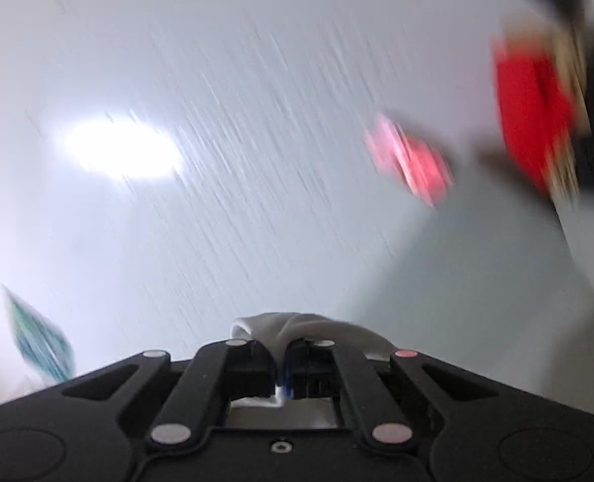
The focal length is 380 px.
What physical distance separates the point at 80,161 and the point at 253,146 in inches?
20.47

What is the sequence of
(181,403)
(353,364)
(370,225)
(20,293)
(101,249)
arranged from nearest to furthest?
(181,403), (353,364), (370,225), (101,249), (20,293)

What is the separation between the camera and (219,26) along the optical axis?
0.681 meters

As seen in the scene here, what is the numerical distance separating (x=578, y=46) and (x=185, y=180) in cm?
83.7

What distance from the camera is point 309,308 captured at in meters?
0.970

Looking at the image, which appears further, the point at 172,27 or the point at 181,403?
the point at 172,27

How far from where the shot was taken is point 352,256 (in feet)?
2.851

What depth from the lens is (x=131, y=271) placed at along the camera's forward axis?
1058 mm

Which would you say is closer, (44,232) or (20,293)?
(44,232)

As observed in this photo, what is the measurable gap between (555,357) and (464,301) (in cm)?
23.7

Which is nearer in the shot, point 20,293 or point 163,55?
point 163,55

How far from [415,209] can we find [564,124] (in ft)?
1.309

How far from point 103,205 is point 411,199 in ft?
2.661

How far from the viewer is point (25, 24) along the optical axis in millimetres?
744

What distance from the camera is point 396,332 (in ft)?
2.508

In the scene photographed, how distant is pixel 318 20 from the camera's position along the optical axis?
2.096 feet

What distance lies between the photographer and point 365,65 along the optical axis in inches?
26.12

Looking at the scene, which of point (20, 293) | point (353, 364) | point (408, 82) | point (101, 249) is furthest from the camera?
point (20, 293)

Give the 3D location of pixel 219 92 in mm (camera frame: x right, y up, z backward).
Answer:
(-165, 318, -754)

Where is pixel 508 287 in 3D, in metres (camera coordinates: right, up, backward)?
(0.383, -0.085, -0.606)

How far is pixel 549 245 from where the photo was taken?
548 mm

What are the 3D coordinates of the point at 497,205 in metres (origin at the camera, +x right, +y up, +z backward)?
(0.348, 0.060, -0.592)

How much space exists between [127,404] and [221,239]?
0.882 m
